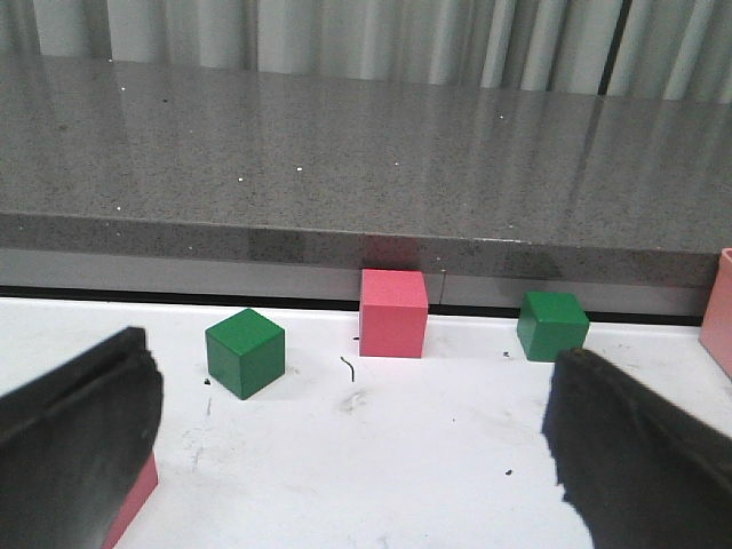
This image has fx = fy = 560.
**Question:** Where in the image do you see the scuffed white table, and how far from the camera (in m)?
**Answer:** (378, 459), 0.427 m

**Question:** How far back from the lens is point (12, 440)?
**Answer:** 0.065 m

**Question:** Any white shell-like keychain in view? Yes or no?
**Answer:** no

